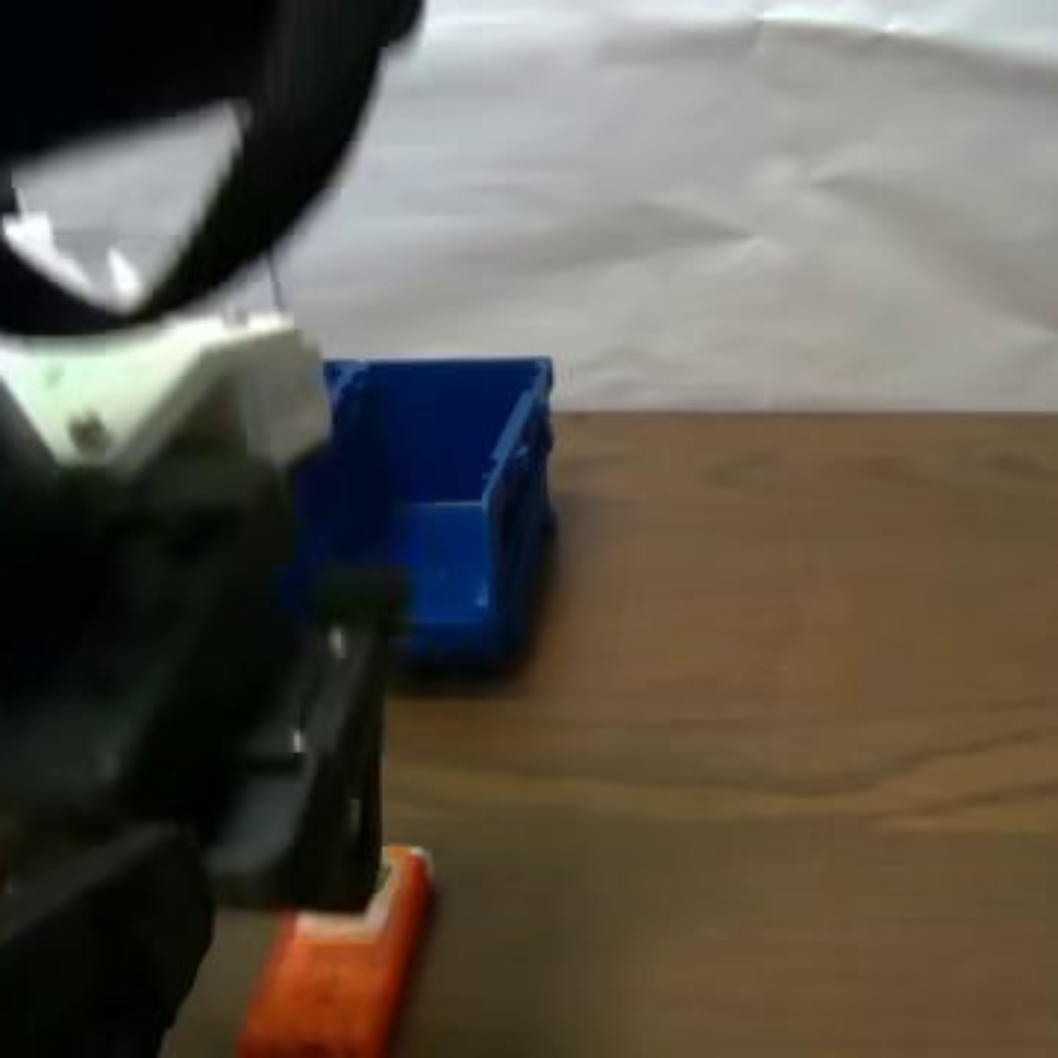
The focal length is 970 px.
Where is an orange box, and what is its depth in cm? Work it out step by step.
Position in the image: (342, 956)
Opposite edges: (278, 935), (410, 978)
Size in pixels = sqrt((410 - 278)^2 + (978 - 935)^2) = 139 px
Physical size: about 3.9 cm
Depth = focal length * physical size / size in pixels = 970 * 3.9 / 139 = 27.2 cm
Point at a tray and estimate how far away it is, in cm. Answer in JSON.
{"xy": [439, 501], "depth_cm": 50.9}
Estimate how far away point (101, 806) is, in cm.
11.8
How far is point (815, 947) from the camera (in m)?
0.280
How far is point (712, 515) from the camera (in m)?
0.505
